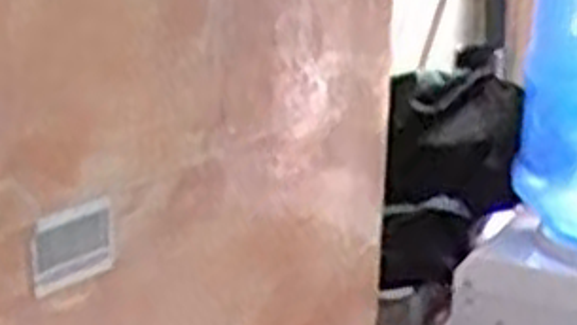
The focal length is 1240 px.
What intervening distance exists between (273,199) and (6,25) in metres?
0.262

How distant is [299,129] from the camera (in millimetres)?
783

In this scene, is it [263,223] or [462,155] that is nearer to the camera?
[263,223]

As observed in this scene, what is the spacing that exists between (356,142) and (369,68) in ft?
0.173

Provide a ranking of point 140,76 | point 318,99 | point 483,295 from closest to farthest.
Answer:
point 140,76
point 318,99
point 483,295

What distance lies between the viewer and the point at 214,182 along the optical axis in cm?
70.9

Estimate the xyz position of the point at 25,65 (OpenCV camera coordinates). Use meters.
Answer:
(-0.122, -0.045, 0.572)

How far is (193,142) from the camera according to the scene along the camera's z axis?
68.0 cm

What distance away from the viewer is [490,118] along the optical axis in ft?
5.193

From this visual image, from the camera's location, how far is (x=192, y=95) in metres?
0.669

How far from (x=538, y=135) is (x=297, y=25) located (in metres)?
0.627

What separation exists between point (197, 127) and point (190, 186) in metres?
0.033

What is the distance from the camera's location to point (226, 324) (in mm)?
747

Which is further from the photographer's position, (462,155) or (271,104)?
(462,155)

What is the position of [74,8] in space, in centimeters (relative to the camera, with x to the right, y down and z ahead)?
(-10.2, -7.4, 59.3)

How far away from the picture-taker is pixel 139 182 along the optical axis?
647 mm

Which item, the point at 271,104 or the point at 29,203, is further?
the point at 271,104

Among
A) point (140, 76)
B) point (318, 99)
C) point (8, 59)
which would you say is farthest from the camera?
point (318, 99)

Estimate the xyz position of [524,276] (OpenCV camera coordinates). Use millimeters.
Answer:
(251, 121, 1327)

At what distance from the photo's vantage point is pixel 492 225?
144.6 cm

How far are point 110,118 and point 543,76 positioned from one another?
0.777 metres

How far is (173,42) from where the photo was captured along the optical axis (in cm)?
64.9

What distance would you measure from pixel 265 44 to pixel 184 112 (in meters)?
0.092
